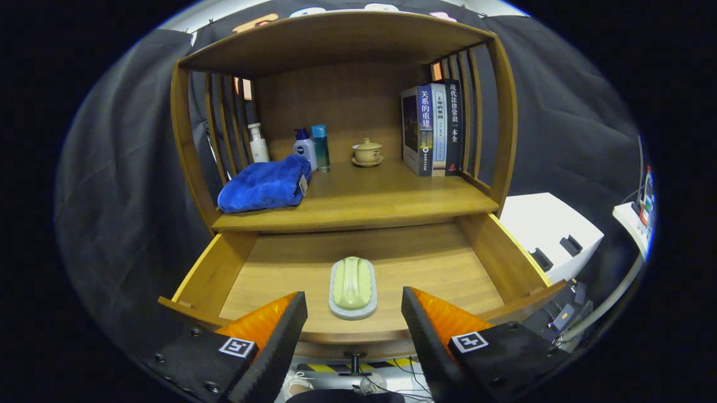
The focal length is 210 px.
Tell me the distance from the viewpoint to point 226,155. I need it in centimeters. Reply in plain English. About 42 cm.
Given point 436,259 and point 361,313, return the one farther from the camera. Reply in plain English. It would be point 436,259.
How far off is point 379,72 from whoever took this picture? I need it in centimeters. Reply in plain English. Point 379,72 sits about 53 cm away.
Between point 379,72 and point 392,151, how far is it? I need it in centimeters. Reply in plain English. I get 31 cm.
Estimate the camera's range to point 392,151. I need it in centimeters. Reply in plain English. It's roughly 67 cm from the lens.
What distance is point 253,245 from the camera at? I need it in centimeters. Reply in plain English. 47 cm from the camera.
